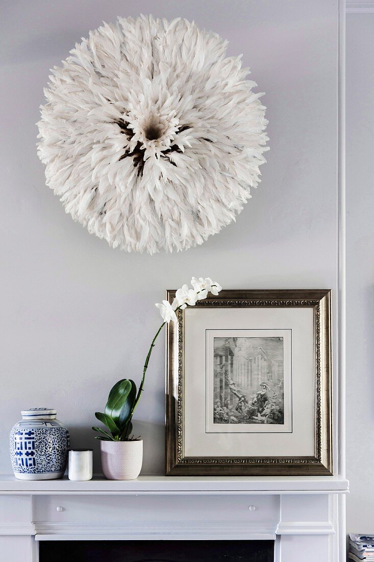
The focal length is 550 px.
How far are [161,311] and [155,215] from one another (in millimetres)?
303

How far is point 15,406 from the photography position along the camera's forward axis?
1.80 metres

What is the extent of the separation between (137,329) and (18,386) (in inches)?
17.0

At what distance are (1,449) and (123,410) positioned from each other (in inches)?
17.8

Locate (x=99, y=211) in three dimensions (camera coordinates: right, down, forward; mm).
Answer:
(-276, -217, 1730)

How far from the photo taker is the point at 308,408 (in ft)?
5.86

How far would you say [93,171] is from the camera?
1649mm

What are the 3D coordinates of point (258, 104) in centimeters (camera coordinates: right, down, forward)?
(23, -56, 174)

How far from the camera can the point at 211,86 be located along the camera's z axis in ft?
5.46

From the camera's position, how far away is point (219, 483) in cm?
163

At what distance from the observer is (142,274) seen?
1852mm

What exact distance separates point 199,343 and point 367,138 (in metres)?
1.05

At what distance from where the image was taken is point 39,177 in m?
1.88

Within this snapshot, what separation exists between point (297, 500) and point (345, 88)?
1.49 meters

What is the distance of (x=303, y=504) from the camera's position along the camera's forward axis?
1699 mm

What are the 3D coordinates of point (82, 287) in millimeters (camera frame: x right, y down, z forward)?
(-351, 23, 1846)

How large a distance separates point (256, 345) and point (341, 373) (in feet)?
1.00

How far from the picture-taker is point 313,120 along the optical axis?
1.91 meters
